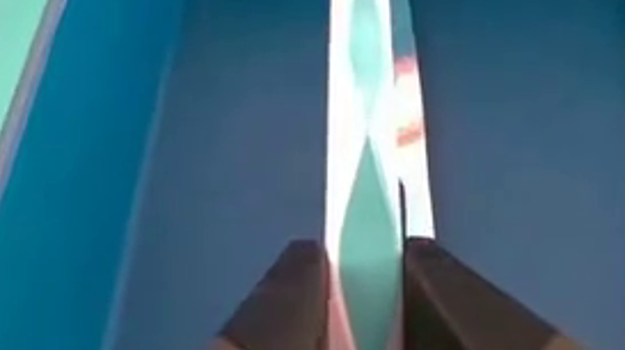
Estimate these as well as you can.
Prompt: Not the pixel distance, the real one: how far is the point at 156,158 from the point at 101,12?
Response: 2.1 inches

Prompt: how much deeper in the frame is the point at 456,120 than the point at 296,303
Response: 6.1 inches

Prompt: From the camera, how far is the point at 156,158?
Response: 9.1 inches

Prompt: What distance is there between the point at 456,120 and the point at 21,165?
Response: 5.4 inches

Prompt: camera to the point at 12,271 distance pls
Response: 5.8 inches

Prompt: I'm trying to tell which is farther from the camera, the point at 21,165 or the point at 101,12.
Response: the point at 101,12

